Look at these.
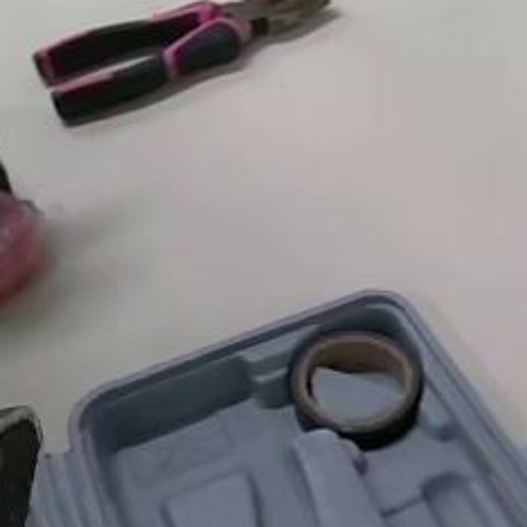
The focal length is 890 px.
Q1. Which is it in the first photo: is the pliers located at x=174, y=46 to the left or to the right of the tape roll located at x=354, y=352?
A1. left

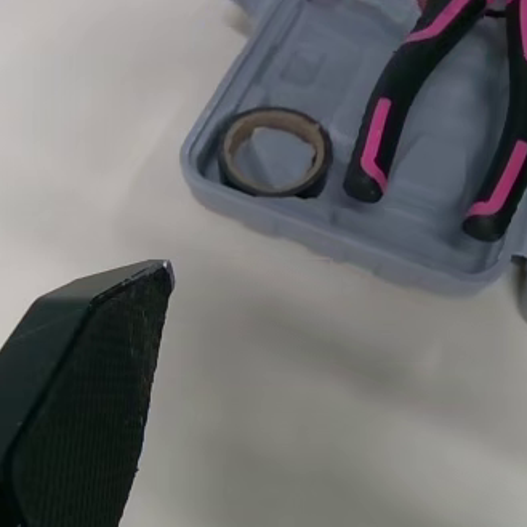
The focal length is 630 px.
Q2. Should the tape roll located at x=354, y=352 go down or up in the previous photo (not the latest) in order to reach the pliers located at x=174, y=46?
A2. up

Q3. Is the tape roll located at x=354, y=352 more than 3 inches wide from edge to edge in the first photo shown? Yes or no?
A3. no

